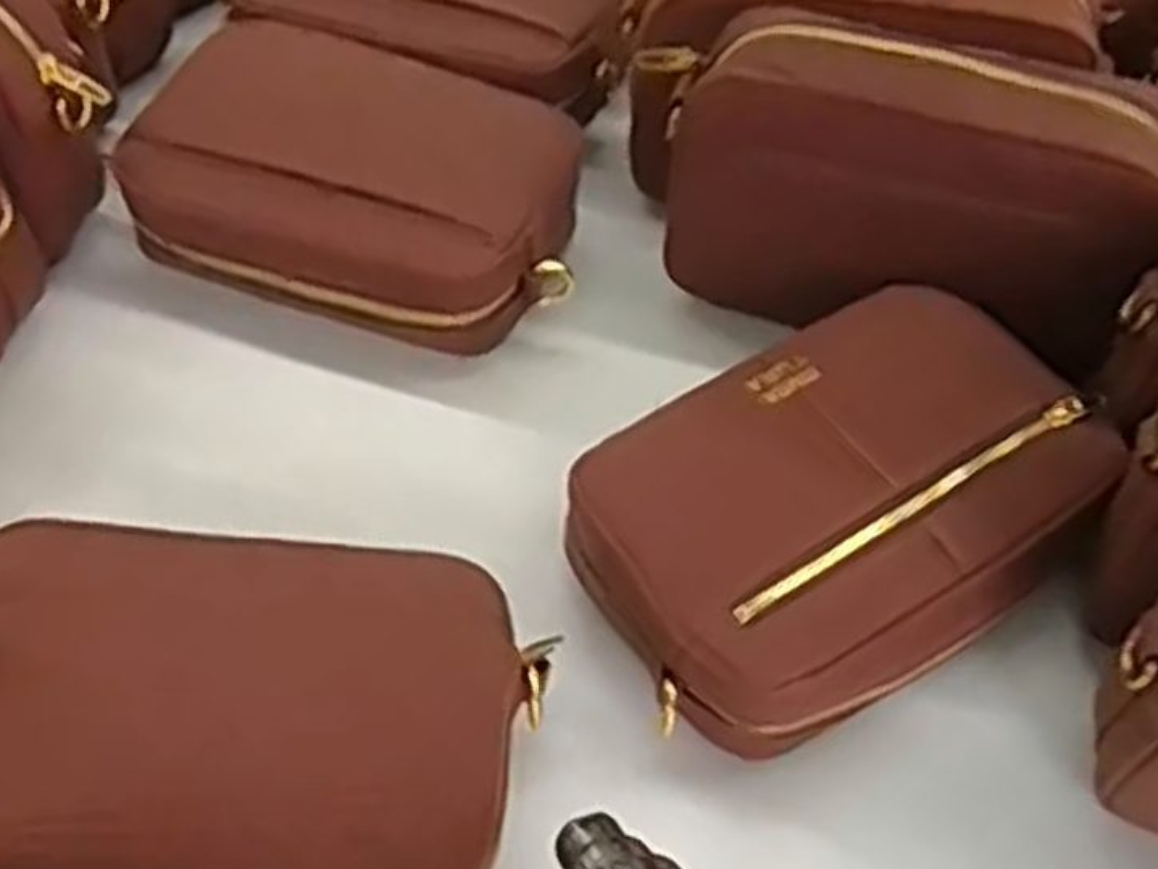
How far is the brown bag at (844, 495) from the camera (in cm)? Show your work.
Opposite edges: (661, 718), (1124, 438)
True size: about 20.5 cm
Size in pixels = sqrt((1124 - 661)^2 + (718 - 438)^2) = 541 px
Focal length: about 1260 px
Distance from the camera = focal length * true size / size in pixels = 1260 * 20.5 / 541 = 47.7 cm
